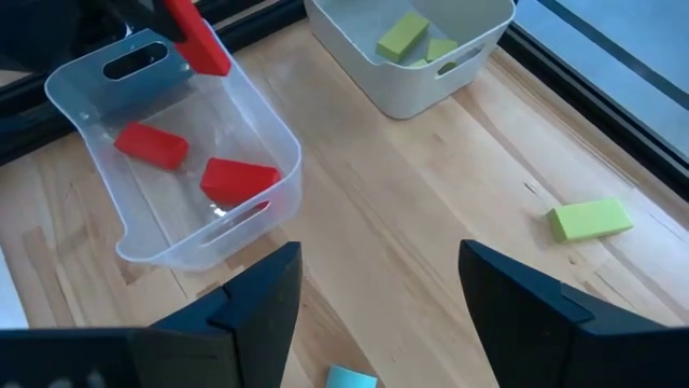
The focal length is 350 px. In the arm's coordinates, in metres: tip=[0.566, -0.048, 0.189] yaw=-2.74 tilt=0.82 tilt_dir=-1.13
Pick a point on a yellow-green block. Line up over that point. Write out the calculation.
Yellow-green block: at (589, 220)
Where the gripper would land: (374, 323)
Gap right in the picture ≈ 0.187 m
Gap up in the picture ≈ 0.082 m
Picture right, in the arm's axes = (cos(yaw), sin(yaw)) = (cos(-2.74), sin(-2.74)) = (-0.920, -0.391)
Picture up, in the arm's axes = (-sin(yaw), cos(yaw)) = (0.391, -0.920)
Move = gap right × picture right + gap up × picture up = 0.187 × (-0.920, -0.391) + 0.082 × (0.391, -0.920) = (-0.140, -0.149) m
Goal = tip + move = (0.566, -0.048) + (-0.140, -0.149) = (0.426, -0.197) m
Distance to move = √((-0.140)² + (-0.149)²) = 0.204 m
Already lined up (within 0.02 m)? 0.204 ≥ 0.02, so no
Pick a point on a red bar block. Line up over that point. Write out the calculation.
Red bar block: at (149, 144)
Where the gripper would land: (374, 323)
Gap right in the picture ≈ -0.209 m
Gap up in the picture ≈ 0.155 m
Picture right, in the arm's axes = (cos(yaw), sin(yaw)) = (cos(-2.74), sin(-2.74)) = (-0.920, -0.391)
Picture up, in the arm's axes = (-sin(yaw), cos(yaw)) = (0.391, -0.920)
Move = gap right × picture right + gap up × picture up = -0.209 × (-0.920, -0.391) + 0.155 × (0.391, -0.920) = (0.253, -0.061) m
Goal = tip + move = (0.566, -0.048) + (0.253, -0.061) = (0.819, -0.109) m
Distance to move = √(0.253² + (-0.061)²) = 0.260 m
Already lined up (within 0.02 m)? 0.260 ≥ 0.02, so no
